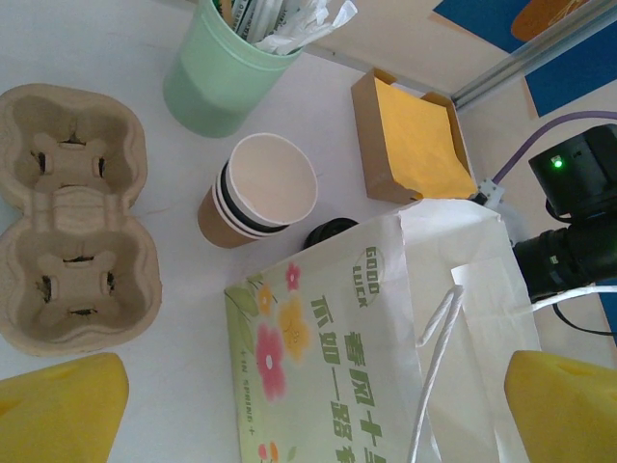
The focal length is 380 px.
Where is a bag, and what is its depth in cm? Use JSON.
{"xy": [326, 325], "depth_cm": 25.0}
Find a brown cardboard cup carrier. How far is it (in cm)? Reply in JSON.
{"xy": [80, 284], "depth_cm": 30.9}
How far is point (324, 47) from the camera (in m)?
0.668
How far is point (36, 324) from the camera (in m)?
0.276
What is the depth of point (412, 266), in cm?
32.4
